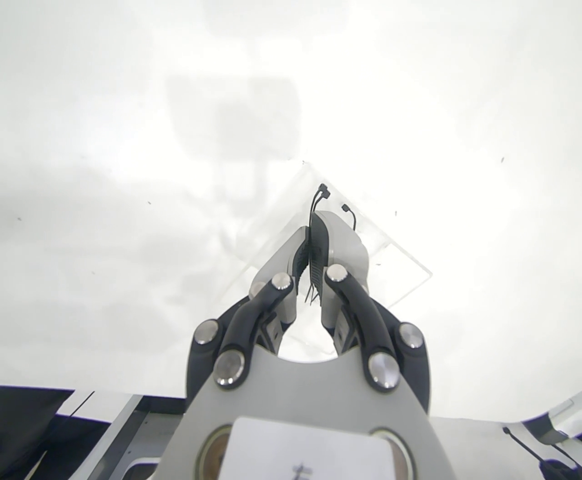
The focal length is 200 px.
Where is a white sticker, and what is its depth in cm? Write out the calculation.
Location: (263, 449)
Edge pixels: (227, 448), (390, 448)
Apparent span = 390 − 227 = 163 px
True span ≈ 3.6 cm
Distance = focal length × true span ÷ apparent span = 200 × 3.6 ÷ 163 = 4.4 cm
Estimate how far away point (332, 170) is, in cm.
13.0
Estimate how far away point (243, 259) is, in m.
0.15
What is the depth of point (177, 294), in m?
0.16
